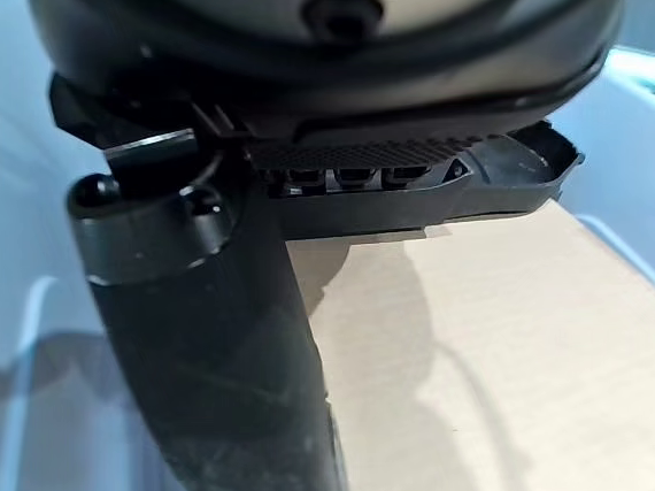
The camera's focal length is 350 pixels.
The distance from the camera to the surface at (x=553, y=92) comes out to 5 centimeters.
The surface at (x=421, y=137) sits 7 centimeters from the camera.
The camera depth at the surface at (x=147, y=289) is 5 centimeters.
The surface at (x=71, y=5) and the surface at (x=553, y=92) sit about 7 centimeters from each other.
